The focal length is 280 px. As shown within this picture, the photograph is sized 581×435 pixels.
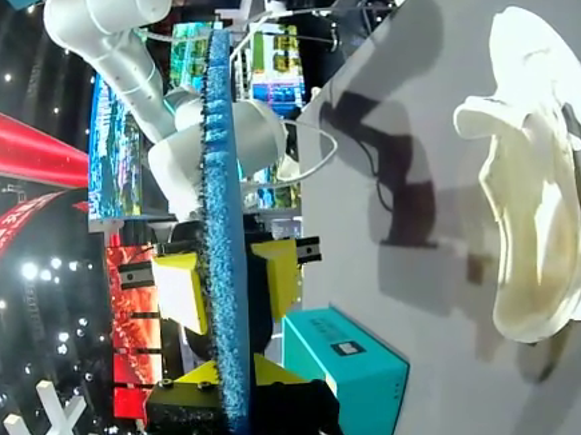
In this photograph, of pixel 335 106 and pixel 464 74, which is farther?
pixel 335 106

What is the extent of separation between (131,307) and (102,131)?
436.4cm

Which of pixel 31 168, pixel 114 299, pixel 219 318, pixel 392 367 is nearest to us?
pixel 219 318

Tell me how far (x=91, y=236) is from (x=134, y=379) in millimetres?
3409

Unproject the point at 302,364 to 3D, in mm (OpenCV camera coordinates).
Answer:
(43, 414, 723)

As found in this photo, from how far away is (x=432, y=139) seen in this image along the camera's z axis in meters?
0.368

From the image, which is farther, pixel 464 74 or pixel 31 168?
pixel 31 168

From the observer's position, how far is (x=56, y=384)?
10.036 ft

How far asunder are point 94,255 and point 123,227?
0.903 metres

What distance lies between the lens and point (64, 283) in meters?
3.900

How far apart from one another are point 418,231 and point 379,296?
0.171 m

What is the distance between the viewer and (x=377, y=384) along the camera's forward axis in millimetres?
383

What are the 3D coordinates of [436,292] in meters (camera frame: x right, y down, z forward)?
(0.216, 0.102, 0.365)

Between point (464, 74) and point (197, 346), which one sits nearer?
point (197, 346)

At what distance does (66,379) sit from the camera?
3346 mm

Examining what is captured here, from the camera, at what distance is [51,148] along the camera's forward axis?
304.0 cm

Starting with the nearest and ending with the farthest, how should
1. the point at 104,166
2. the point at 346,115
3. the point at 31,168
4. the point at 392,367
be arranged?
the point at 392,367 < the point at 346,115 < the point at 104,166 < the point at 31,168

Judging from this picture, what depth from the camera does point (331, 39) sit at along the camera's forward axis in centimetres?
214.4

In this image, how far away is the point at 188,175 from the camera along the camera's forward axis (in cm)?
29.4

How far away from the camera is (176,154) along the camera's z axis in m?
0.293

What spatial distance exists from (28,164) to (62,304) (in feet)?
8.945

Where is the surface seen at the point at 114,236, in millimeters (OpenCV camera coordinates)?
(-3660, 320, 5084)

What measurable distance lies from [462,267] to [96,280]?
6.378 m
